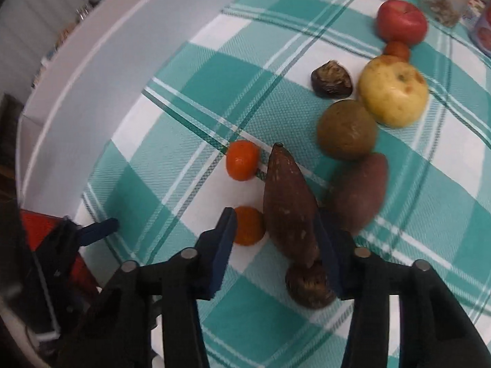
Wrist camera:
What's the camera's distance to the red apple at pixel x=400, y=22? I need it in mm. 170 millimeters
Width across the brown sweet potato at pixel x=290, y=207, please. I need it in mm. 37 millimeters
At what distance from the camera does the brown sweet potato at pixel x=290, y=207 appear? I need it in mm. 135 millimeters
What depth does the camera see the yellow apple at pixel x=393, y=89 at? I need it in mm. 141 millimeters
